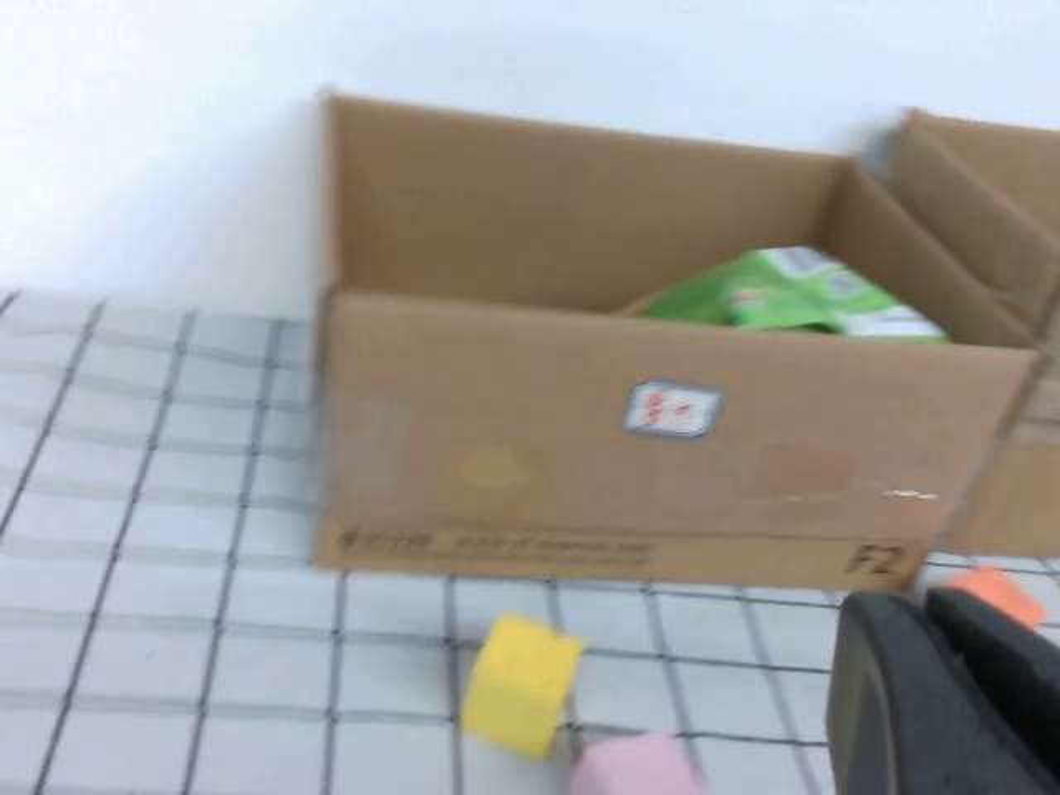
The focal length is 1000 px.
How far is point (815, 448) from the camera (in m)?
0.43
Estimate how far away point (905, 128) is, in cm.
55.8
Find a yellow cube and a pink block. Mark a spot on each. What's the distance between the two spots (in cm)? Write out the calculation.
Yellow cube: at (520, 683), depth ~ 36.8 cm
Pink block: at (650, 762), depth ~ 35.1 cm
Offset in the image plane ~ 5.1 cm
Depth offset = 36.8 - 35.1 = 1.7 cm
Straight-line distance = sqrt(offset in the image plane**2 + depth offset**2) = sqrt(5.1**2 + 1.7**2) = 5.4 cm
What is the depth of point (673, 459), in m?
0.42
